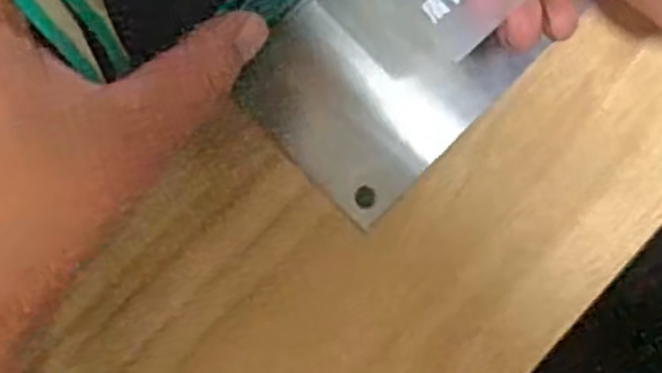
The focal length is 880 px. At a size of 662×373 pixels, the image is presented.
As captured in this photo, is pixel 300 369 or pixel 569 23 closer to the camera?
pixel 569 23

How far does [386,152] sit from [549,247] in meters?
0.06

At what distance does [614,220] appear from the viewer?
0.28m

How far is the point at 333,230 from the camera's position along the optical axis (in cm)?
28.9

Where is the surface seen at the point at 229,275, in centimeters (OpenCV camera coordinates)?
(-3.2, 2.8, 29.3)

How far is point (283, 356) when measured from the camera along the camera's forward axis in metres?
0.29

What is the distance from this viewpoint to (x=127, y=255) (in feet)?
0.96

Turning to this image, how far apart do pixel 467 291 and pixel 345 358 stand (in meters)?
0.04

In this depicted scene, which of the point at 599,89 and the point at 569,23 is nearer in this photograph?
the point at 569,23

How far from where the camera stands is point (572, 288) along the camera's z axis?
0.28 meters

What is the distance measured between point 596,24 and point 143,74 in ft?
0.50

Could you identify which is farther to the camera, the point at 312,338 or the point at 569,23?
the point at 312,338

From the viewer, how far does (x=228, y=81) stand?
0.25 m

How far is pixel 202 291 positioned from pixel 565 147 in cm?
12.7

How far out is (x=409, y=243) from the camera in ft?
0.94

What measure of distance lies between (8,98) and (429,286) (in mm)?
140

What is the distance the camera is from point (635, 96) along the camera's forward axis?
0.28m

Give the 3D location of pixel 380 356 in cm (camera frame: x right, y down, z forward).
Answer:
(1.6, 5.4, 28.5)

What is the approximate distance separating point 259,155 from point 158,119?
0.211 ft

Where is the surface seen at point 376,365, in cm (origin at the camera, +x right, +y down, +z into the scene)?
(1.5, 5.7, 28.5)

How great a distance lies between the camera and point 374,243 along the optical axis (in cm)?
28.8
